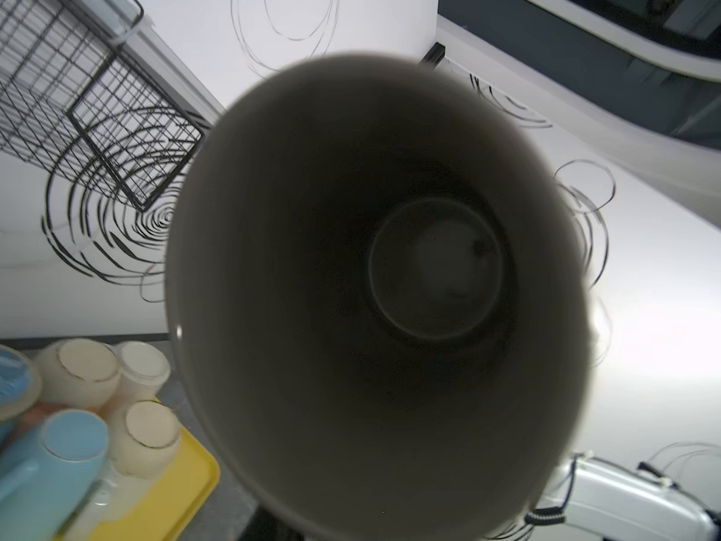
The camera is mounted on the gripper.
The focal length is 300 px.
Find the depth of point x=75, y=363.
around 33.4 centimetres
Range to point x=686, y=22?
around 157.6 centimetres
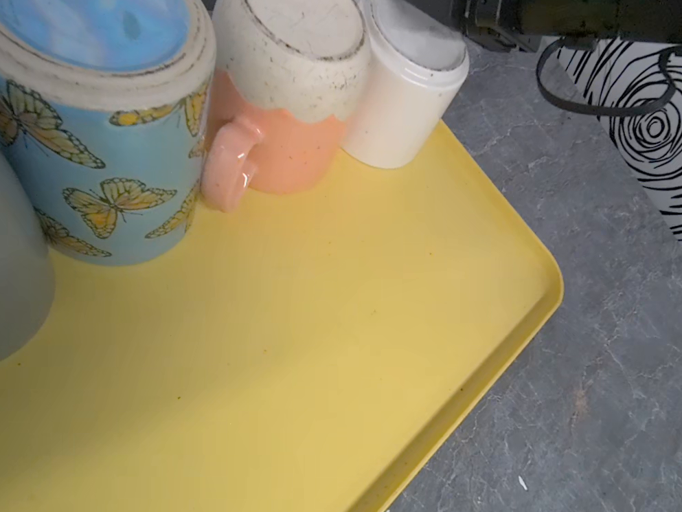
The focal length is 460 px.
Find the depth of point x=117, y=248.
around 23.9 centimetres
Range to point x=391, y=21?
around 30.0 centimetres
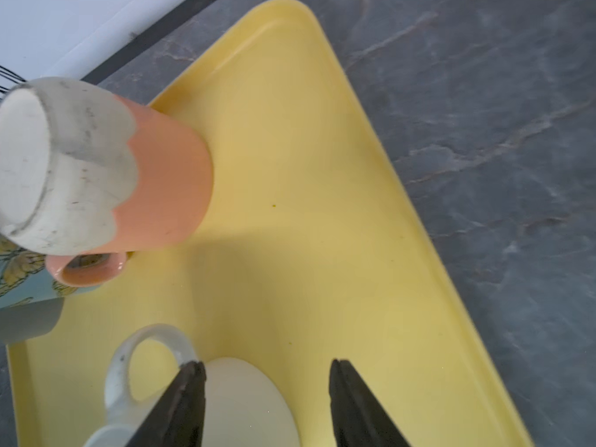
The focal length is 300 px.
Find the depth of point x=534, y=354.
around 13.6 centimetres
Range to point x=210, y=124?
around 19.6 centimetres
